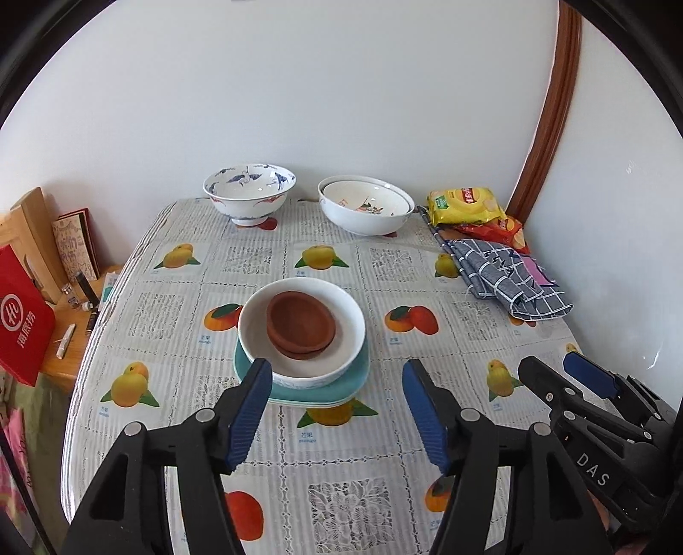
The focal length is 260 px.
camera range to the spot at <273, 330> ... 24 cm
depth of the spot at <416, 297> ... 41 cm
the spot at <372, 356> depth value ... 32 cm
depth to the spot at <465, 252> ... 45 cm
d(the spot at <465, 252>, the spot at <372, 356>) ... 28 cm
